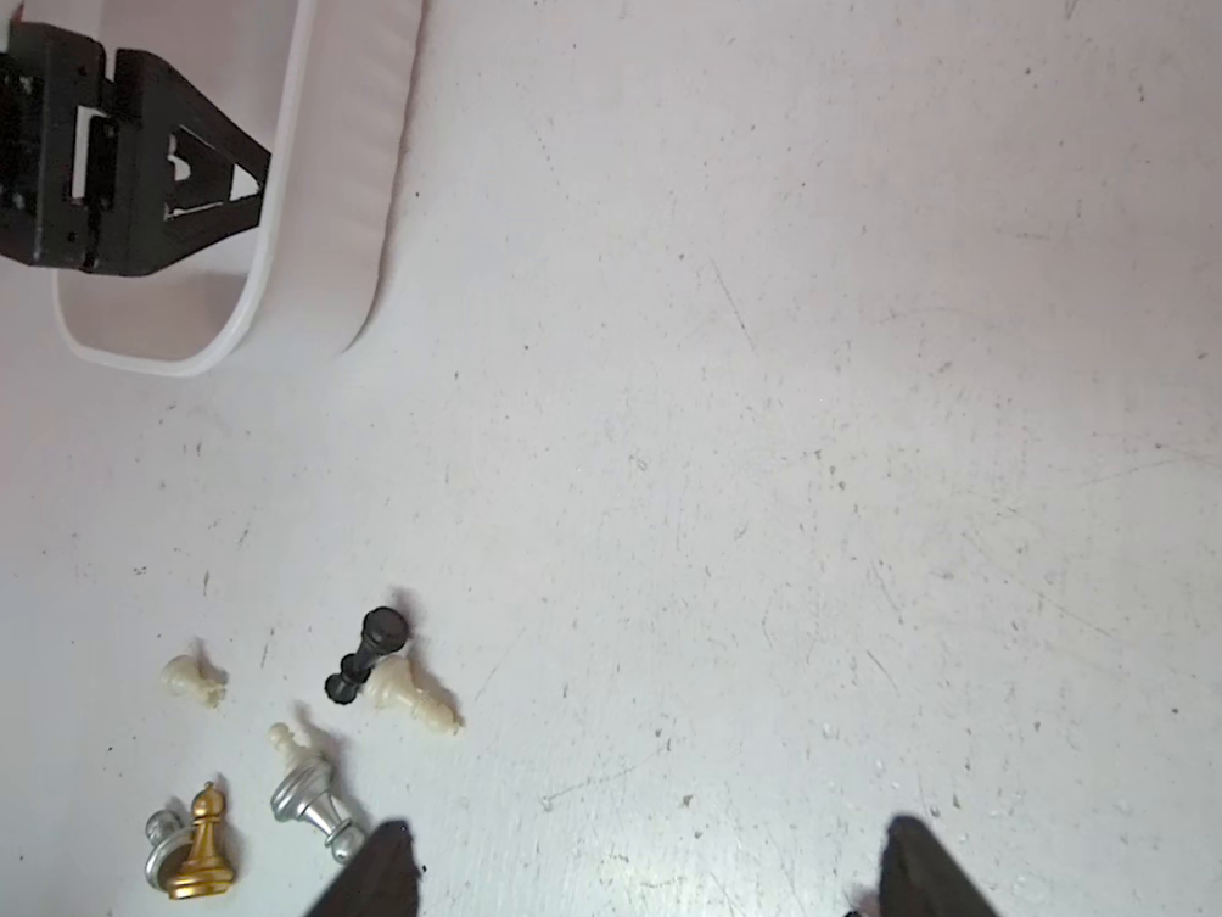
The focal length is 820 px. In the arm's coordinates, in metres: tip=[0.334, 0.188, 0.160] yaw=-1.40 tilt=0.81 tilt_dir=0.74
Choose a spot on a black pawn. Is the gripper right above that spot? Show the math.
Black pawn: pixel (380, 627)
Going straight down, the gripper lands at: (934, 691)
Offset right in the image: about -0.205 m
Offset up in the image: about 0.008 m
Image right, in the arm's axes = (cos(yaw), sin(yaw)) = (cos(-1.40), sin(-1.40)) = (0.170, -0.985)
Image up, in the arm's axes = (-sin(yaw), cos(yaw)) = (0.985, 0.170)
Move = offset right * image right + offset up * image up = -0.205 * (0.170, -0.985) + 0.008 * (0.985, 0.170) = (-0.027, 0.203) m
Target = tip + move = (0.334, 0.188) + (-0.027, 0.203) = (0.307, 0.391) m
Length of the move = sqrt((-0.027)^2 + 0.203^2) = 0.205 m
Lined up (within 0.02 m)? 0.205 >= 0.02, so no
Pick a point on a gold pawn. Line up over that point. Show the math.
Gold pawn: pixel (201, 876)
Going straight down, the gripper lands at: (934, 691)
Offset right in the image: about -0.306 m
Offset up in the image: about -0.091 m
Image right, in the arm's axes = (cos(yaw), sin(yaw)) = (cos(-1.40), sin(-1.40)) = (0.170, -0.985)
Image up, in the arm's axes = (-sin(yaw), cos(yaw)) = (0.985, 0.170)
Move = offset right * image right + offset up * image up = -0.306 * (0.170, -0.985) + (-0.091) * (0.985, 0.170) = (-0.142, 0.286) m
Target = tip + move = (0.334, 0.188) + (-0.142, 0.286) = (0.192, 0.474) m
Length of the move = sqrt((-0.142)^2 + 0.286^2) = 0.319 m
Lined up before moving (within 0.02 m)? 0.319 >= 0.02, so no
